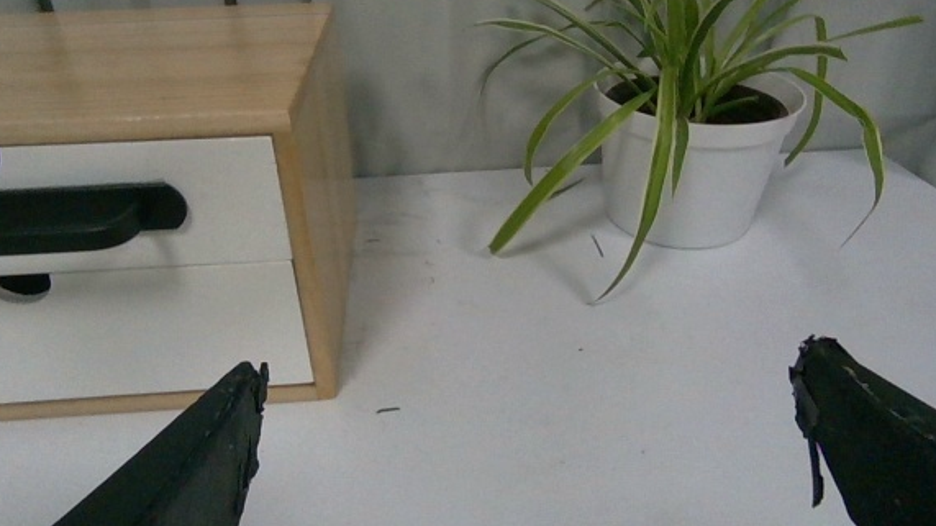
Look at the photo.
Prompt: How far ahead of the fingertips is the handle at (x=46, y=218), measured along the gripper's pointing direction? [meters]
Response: 0.222 meters

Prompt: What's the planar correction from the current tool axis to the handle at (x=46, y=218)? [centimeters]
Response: left by 22.2 centimeters, down by 10.3 centimeters

